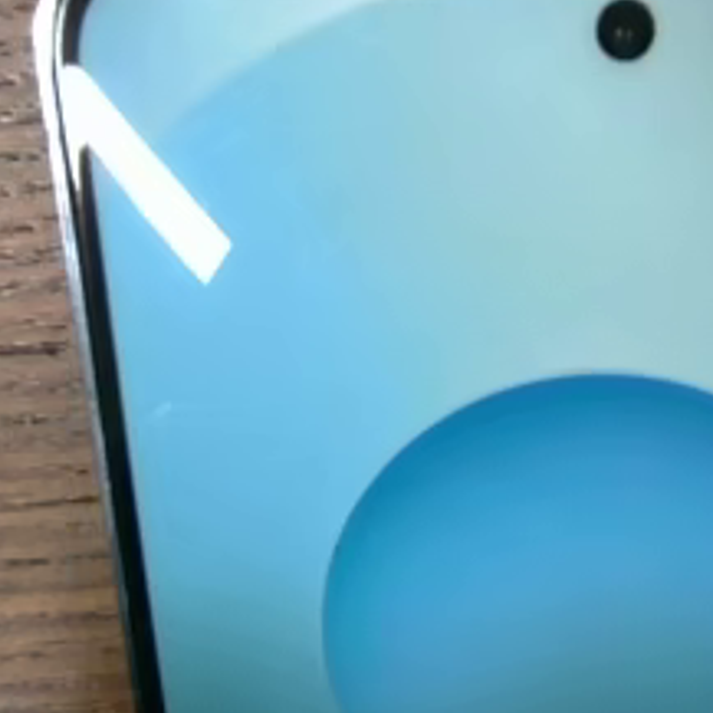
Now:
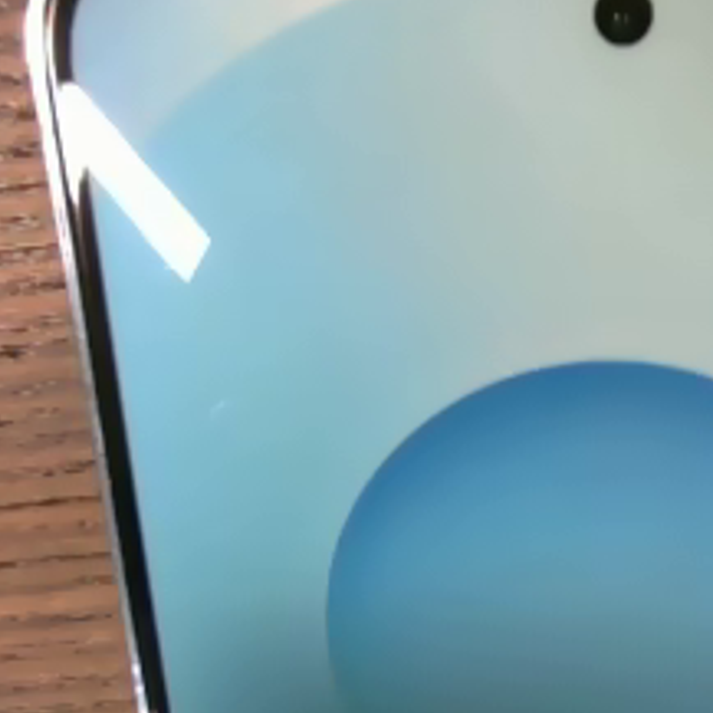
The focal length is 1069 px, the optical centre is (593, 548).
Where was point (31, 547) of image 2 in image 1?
[63, 544]
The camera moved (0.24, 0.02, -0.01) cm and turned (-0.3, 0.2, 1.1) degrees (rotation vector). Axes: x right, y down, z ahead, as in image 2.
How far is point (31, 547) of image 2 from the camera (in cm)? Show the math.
In image 1: (63, 544)
Lens distortion: small
With the camera's turn undone = (63, 544) rotated by (0.3, -0.2, -1.1) degrees = (58, 549)
Shift in x = 58 - 31 = 27 px
Pixels from centre = 58 - 593 = -535 px
Depth = (focal length × move right - pixels from centre × move ahead) / shift = (1069 × 0.24 - (-535) × (-0.01)) / 27 = (256.56 - 5.35) / 27 = 251.21 / 27 = 9.3 cm
